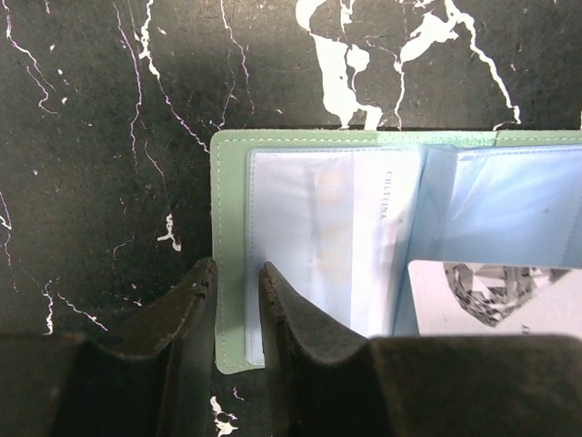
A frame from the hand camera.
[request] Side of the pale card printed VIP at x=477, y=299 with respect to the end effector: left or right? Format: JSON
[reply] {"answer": "right"}
